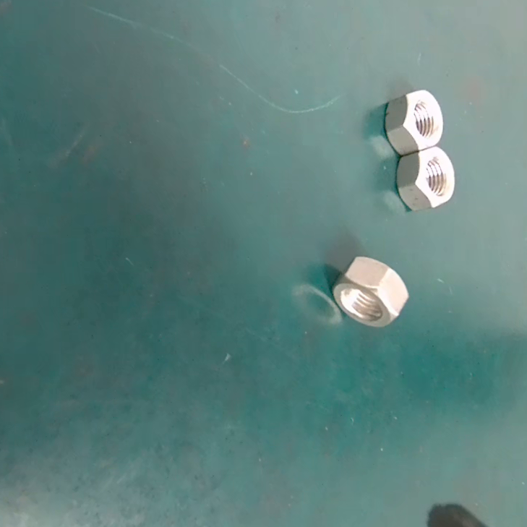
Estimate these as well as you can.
Prompt: Jaw opening for the bigger nut @ 370,291? Report lengths in m. Answer in JSON.
Response: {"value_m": 0.024}

Prompt: Tell me how far into the scene the bigger nut @ 370,291 sits, measured from the camera. Report lengths in m. Answer in JSON.
Response: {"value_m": 0.175}

